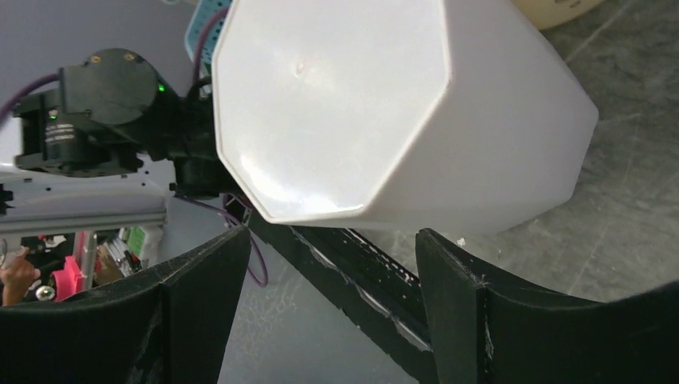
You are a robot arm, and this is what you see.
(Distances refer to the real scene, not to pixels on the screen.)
Euclidean distance point [182, 334] to point [33, 201]: 51 centimetres
point [388, 290] depth: 47 centimetres
depth to point [479, 157]: 18 centimetres
point [182, 334] distance from viewpoint: 9 centimetres
